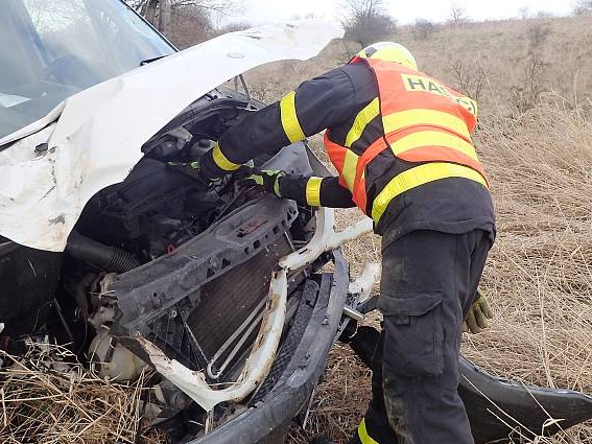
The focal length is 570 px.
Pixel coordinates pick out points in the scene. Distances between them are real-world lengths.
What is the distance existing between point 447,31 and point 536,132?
25.2 m

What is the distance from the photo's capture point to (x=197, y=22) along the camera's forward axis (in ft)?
54.8

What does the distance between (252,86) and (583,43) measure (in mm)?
7765

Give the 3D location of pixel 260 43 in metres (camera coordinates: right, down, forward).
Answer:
(-0.15, -0.76, 2.39)

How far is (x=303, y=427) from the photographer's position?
2311mm

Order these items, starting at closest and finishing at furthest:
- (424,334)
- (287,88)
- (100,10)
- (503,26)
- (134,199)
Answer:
(424,334) → (134,199) → (100,10) → (287,88) → (503,26)

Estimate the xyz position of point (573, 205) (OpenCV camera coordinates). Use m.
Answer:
(2.13, -0.13, 4.57)

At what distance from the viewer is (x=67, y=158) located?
64.7 inches

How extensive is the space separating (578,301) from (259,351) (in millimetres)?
2259

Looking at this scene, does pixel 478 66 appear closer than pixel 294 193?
No

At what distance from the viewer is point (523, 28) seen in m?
23.8

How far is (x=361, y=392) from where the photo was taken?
272cm

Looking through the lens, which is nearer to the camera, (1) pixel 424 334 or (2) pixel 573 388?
(1) pixel 424 334

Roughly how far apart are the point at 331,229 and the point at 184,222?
64cm

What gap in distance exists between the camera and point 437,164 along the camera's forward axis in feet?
5.96

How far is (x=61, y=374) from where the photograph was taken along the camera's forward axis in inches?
76.8

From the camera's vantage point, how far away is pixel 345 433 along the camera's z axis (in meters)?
2.54

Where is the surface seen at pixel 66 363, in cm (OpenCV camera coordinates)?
(-83, 51, 200)

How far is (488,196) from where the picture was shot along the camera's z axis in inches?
74.5

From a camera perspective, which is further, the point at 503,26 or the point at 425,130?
the point at 503,26

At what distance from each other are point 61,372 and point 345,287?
1146mm

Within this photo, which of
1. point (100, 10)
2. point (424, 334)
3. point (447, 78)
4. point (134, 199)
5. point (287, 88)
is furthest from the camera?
point (287, 88)

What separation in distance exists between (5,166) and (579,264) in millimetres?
3359
